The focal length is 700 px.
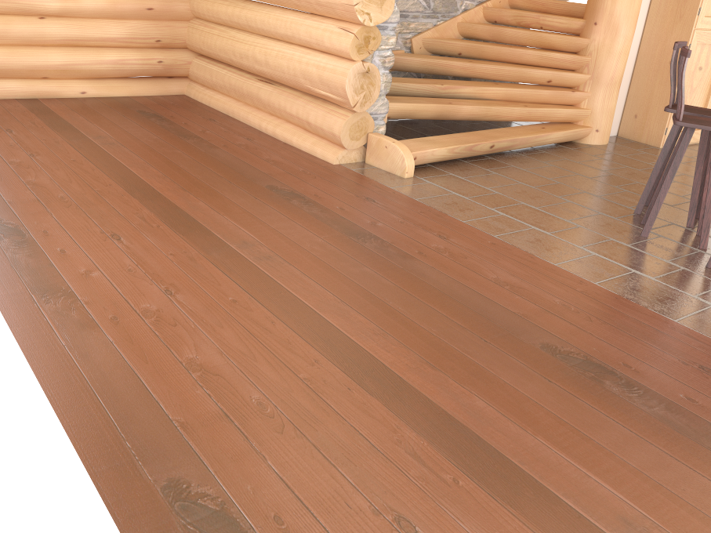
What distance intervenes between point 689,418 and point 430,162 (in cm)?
372

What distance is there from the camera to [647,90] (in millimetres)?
8044

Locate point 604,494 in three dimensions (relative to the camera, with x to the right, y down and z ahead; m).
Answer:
(0.88, 0.81, 2.48)

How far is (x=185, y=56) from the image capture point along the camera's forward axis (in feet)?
26.3

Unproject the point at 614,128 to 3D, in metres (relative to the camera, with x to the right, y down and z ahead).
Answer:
(3.13, -1.67, 8.38)

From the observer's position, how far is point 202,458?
2.43 meters

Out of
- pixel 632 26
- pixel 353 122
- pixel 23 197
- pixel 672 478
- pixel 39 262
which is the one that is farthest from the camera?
pixel 632 26

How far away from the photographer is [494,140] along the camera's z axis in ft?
21.8

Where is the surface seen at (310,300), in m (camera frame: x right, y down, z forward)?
(-0.24, 0.18, 3.62)

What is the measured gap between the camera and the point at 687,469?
266cm

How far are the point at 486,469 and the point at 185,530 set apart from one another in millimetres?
1074

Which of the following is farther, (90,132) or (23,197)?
(90,132)

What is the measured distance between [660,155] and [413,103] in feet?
7.30

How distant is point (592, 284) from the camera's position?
165 inches

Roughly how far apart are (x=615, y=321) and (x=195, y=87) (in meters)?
5.90

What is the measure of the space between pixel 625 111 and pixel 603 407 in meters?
6.25

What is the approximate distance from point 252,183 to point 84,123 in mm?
2226

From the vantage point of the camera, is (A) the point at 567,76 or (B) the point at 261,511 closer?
(B) the point at 261,511

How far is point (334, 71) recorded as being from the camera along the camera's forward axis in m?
5.80

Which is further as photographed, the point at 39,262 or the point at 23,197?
the point at 23,197

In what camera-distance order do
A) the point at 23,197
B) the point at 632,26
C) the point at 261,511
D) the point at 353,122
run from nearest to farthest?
the point at 261,511 < the point at 23,197 < the point at 353,122 < the point at 632,26

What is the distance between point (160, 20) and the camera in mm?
7742

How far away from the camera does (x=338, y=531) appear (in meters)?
2.19
